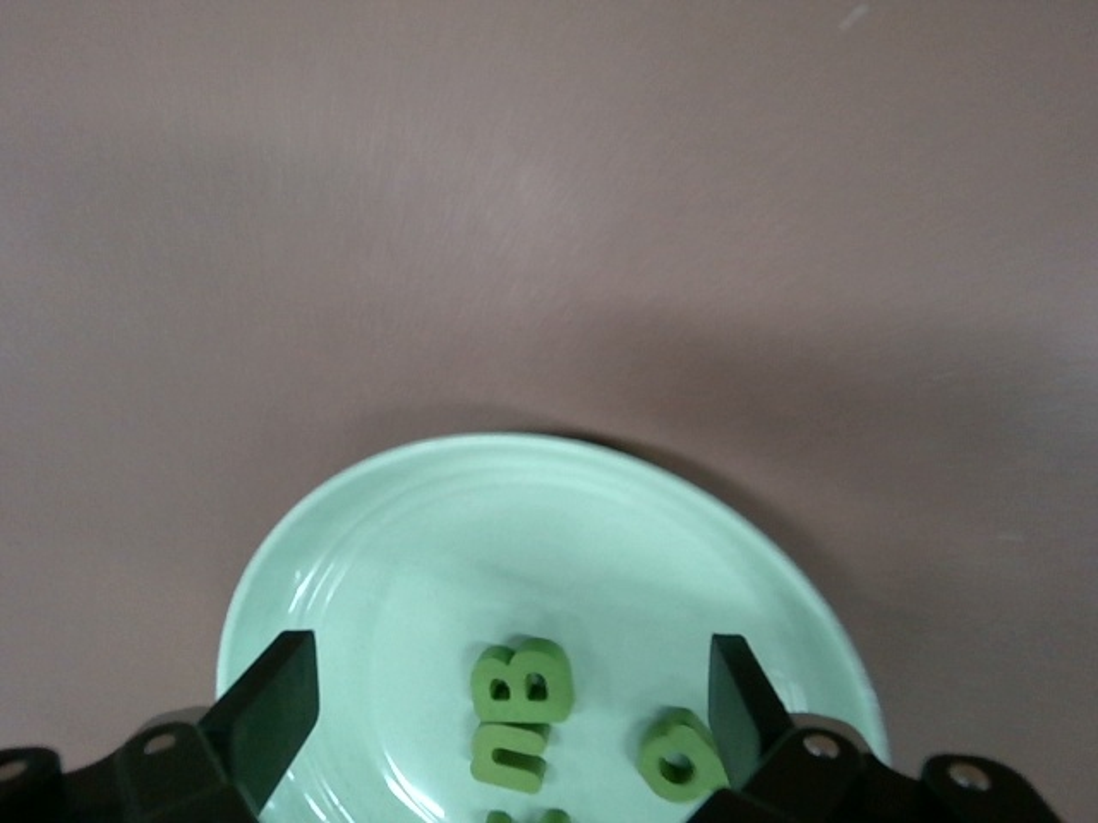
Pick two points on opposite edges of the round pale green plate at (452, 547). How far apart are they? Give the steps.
Physical size: about 17.8 cm
Edges: (225, 628), (841, 628)
Size in pixels = 841 - 225 = 616 px
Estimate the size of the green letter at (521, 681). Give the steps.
Physical size: about 3.2 cm
Edges: (472, 681), (572, 681)
Size in pixels = 572 - 472 = 100 px
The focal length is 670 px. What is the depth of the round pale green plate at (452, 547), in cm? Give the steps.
Depth = focal length * physical size / size in pixels = 670 * 17.8 / 616 = 19.4 cm
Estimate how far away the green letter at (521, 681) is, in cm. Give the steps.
Depth = focal length * physical size / size in pixels = 670 * 3.2 / 100 = 21.4 cm
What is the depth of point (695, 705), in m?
0.204
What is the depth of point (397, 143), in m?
0.194
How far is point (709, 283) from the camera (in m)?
0.184
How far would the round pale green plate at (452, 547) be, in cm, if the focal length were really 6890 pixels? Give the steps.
Depth = focal length * physical size / size in pixels = 6890 * 17.8 / 616 = 199.1 cm
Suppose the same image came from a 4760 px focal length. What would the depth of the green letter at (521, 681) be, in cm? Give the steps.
Depth = focal length * physical size / size in pixels = 4760 * 3.2 / 100 = 152.3 cm
